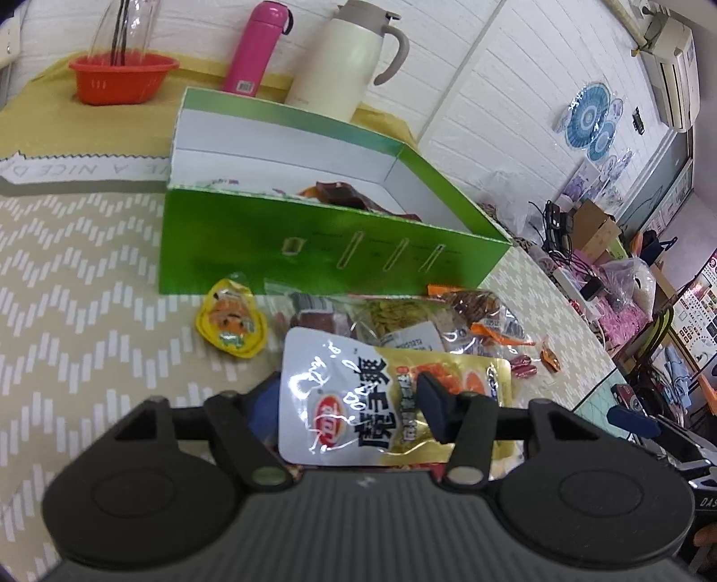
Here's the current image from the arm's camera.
What's the distance from my viewpoint to the spot at (323, 293)?
225 millimetres.
What's the camera depth reading for the spot at (420, 435)?
146 millimetres.
I want to know how far the spot at (290, 86) is from the camera.
547 millimetres.
